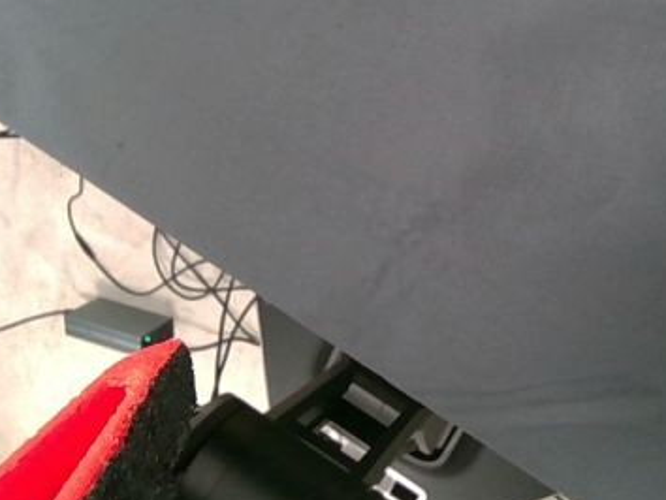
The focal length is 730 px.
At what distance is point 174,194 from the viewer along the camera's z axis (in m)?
0.33

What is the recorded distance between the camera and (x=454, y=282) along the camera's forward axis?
0.28 metres

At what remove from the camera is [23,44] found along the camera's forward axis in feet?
1.12

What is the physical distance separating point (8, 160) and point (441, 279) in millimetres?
1604

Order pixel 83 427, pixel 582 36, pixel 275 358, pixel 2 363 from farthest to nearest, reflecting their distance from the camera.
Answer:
pixel 2 363 > pixel 275 358 > pixel 582 36 > pixel 83 427

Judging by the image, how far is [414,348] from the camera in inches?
11.56

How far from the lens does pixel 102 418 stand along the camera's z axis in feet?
0.28

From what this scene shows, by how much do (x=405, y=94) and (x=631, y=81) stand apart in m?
0.08

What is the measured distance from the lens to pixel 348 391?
2.946 ft

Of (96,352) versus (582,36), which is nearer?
(582,36)

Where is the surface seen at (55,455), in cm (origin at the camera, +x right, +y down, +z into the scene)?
(-2.8, 2.1, 8.0)

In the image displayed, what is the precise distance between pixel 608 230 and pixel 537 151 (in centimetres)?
3.7

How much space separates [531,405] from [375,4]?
0.16 metres

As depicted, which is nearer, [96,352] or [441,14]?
[441,14]

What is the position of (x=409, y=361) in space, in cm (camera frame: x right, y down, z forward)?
(3.1, 4.5, 29.7)

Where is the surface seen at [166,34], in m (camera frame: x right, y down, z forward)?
(-0.068, -0.089, 0.301)

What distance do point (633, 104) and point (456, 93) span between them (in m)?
0.06

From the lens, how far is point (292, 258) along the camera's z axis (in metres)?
0.31

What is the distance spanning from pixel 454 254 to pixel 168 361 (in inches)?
7.44

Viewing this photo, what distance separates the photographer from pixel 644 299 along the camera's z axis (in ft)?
0.80

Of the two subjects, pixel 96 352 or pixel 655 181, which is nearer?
pixel 655 181

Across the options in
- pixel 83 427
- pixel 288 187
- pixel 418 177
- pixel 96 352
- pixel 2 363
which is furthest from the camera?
pixel 2 363

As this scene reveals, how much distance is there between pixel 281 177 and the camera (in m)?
0.30
